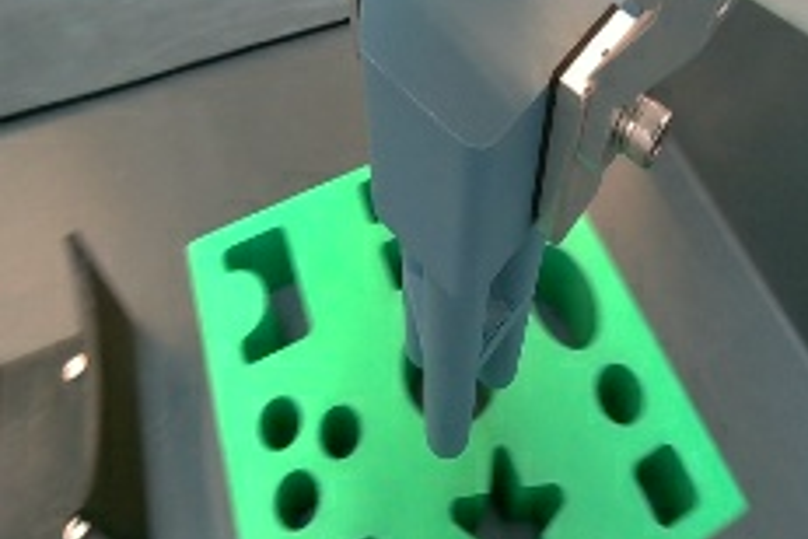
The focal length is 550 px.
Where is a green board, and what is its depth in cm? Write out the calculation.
Location: (596, 442)
Edges: (223, 461), (678, 378)
Size in pixels = √((678 − 223)² + (461 − 378)²) = 463 px
Physical size ≈ 24.0 cm
Distance = focal length × physical size ÷ size in pixels = 550 × 24.0 ÷ 463 = 28.5 cm
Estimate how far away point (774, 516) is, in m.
0.314
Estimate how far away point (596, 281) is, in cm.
32.2
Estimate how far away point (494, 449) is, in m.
0.278
